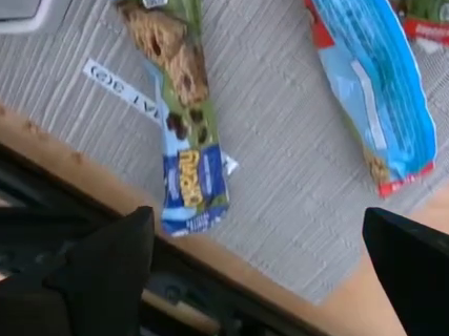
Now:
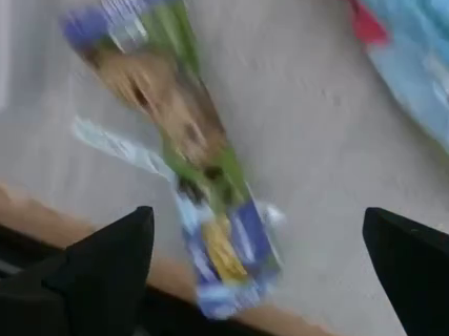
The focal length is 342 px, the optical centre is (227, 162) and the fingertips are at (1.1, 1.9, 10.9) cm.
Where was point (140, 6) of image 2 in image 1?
out of view
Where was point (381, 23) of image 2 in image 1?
[329, 31]
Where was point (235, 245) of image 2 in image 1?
[198, 178]
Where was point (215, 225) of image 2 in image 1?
[189, 156]
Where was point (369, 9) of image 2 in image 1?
[324, 21]
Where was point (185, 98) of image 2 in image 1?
[188, 55]
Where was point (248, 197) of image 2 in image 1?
[216, 141]
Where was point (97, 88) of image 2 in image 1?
[116, 37]
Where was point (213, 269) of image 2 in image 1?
[180, 193]
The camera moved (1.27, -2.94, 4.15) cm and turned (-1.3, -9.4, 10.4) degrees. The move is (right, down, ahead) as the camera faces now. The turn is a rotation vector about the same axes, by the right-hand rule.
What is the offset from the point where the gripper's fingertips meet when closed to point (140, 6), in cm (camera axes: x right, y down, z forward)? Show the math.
Match in image 1: out of view, so can't triangulate
Depth ~ 11.4 cm
Right of the camera = (x - centre x) * depth / focal length = (140 - 227) * 11.4 / 342 = -2.9 cm
Down from the camera = (y - centre y) * depth / focal length = (6 - 162) * 11.4 / 342 = -5.2 cm
Offset = (right, down, depth) - fingertips = (-2.9, -5.2, 11.4) - (1.1, 1.9, 10.9) = (-4.0, -7.1, 0.5) cm
Would the fingertips close on that exact spot? no
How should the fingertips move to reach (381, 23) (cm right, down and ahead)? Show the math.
Match in image 1: (329, 31)
Lens distortion: small
With the camera's turn undone = (329, 31) rotated by (1.3, 9.4, -10.4) degrees = (366, -9)
Shift in y = -9 - 23 = -32 px
Pixels from centre = -9 - 162 = -171 px
Depth = (focal length * move down - pixels from centre * move ahead) / shift = (342 * (-2.94) - (-171) * 4.15) / (-32) = (-1005.48 - (-709.65)) / (-32) = -295.83 / (-32) = 9.2 cm
Right of the camera = (x - centre x) * depth / focal length = (381 - 227) * 9.2 / 342 = 4.1 cm
Down from the camera = (y - centre y) * depth / focal length = (23 - 162) * 9.2 / 342 = -3.7 cm
Offset = (right, down, depth) - fingertips = (4.1, -3.7, 9.2) - (1.1, 1.9, 10.9) = (3.0, -5.6, -1.7) cm
Would the fingertips close on that exact spot? no
